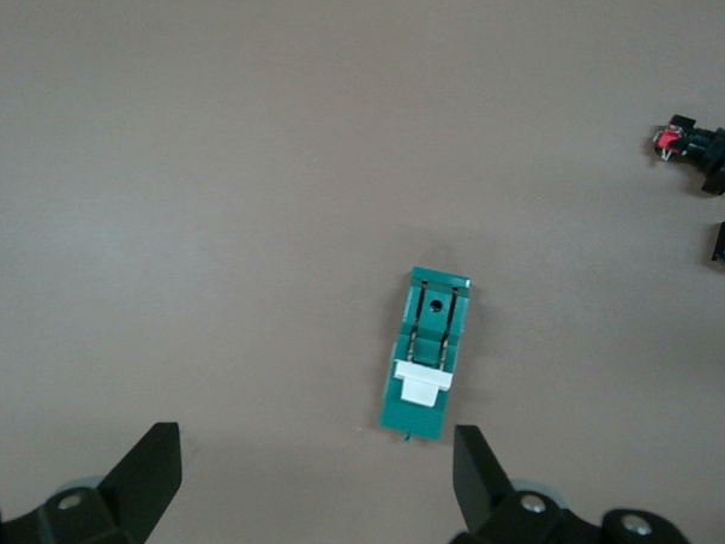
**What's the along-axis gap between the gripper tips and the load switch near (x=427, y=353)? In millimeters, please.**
161 millimeters

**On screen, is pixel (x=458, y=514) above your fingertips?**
no

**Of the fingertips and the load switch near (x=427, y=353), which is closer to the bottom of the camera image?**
the fingertips

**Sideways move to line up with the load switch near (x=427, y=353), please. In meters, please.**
right 0.067 meters

